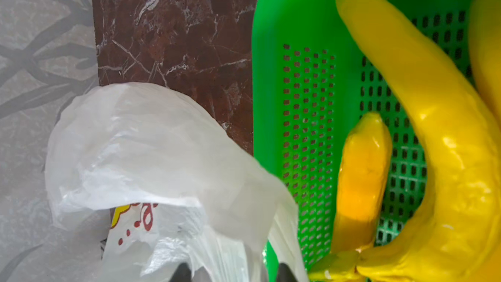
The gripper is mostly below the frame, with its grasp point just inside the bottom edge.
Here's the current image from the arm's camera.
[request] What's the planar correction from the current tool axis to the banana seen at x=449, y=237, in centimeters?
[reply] right by 12.1 centimeters, then down by 2.4 centimeters
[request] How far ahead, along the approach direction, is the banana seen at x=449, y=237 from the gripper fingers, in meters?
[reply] 0.038 meters
